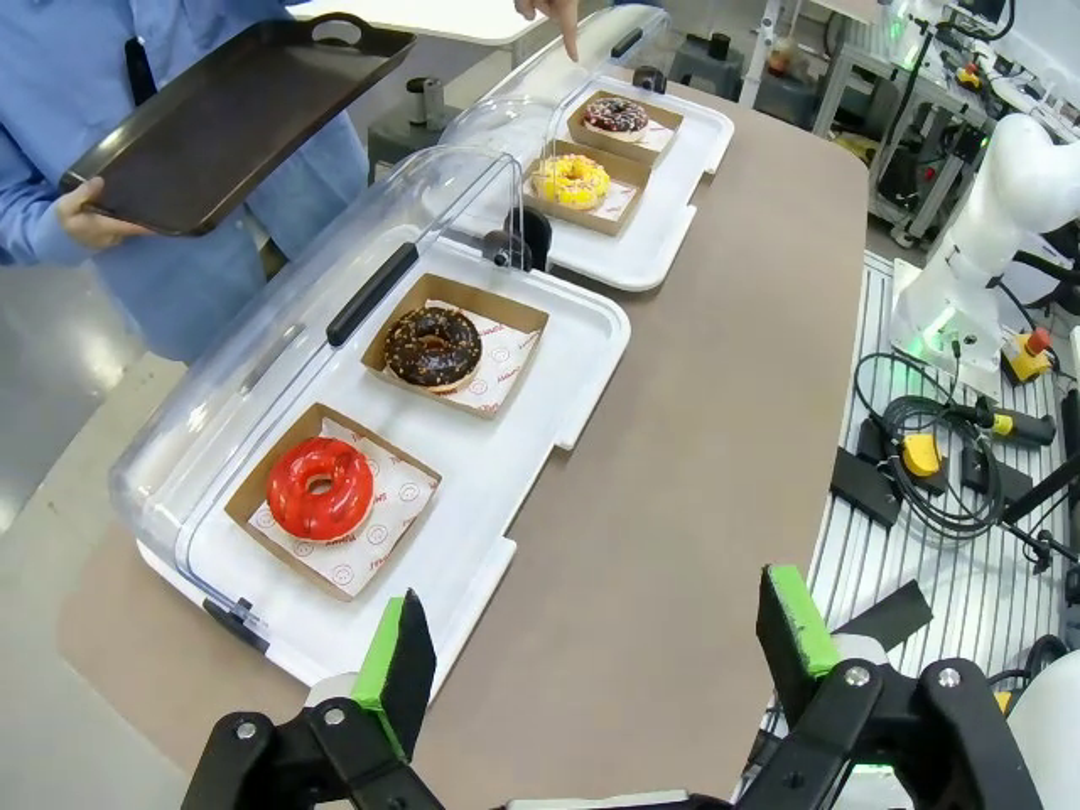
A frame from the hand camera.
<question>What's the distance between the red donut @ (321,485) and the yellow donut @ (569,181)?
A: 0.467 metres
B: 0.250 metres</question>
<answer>A</answer>
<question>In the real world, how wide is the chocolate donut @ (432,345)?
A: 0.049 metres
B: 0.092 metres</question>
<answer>B</answer>
